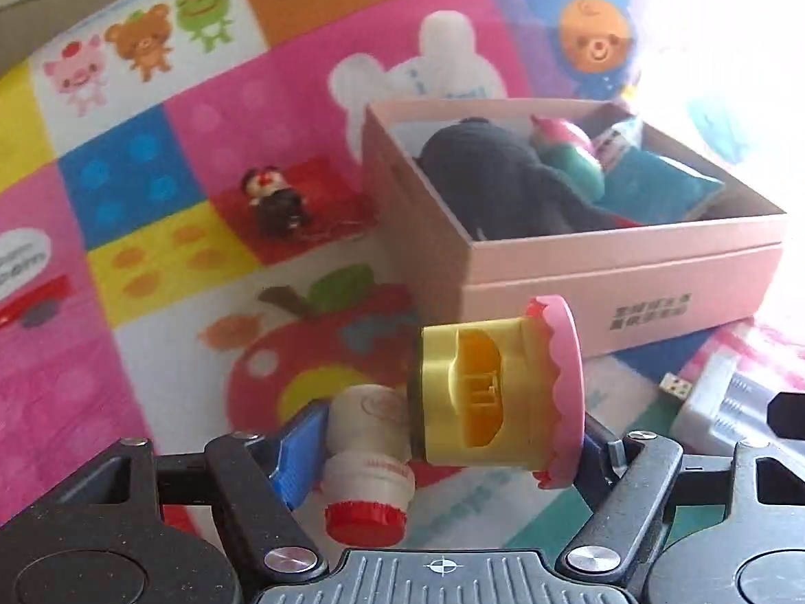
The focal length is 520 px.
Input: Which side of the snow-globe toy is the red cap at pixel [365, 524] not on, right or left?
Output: right
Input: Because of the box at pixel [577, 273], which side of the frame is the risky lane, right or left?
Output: right
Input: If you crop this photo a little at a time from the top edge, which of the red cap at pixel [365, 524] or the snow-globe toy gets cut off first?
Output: the snow-globe toy
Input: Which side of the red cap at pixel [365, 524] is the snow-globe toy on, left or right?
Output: right
